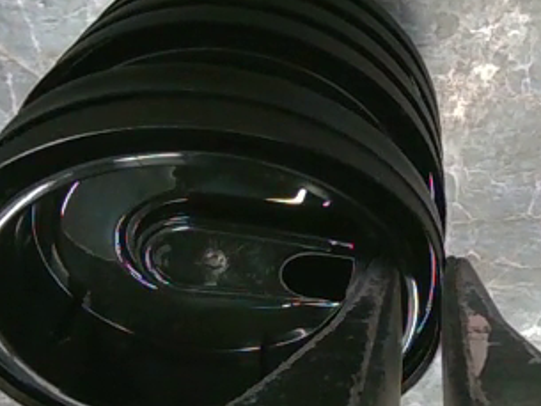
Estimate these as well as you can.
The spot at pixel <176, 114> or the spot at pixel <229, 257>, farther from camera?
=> The spot at pixel <229, 257>.
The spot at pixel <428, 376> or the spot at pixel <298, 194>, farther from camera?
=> The spot at pixel <428, 376>.
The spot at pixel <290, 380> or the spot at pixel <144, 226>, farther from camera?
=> The spot at pixel <144, 226>.
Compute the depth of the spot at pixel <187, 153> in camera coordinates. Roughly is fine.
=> Around 13 cm.
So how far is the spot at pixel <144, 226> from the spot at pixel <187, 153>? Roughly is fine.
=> Around 3 cm.
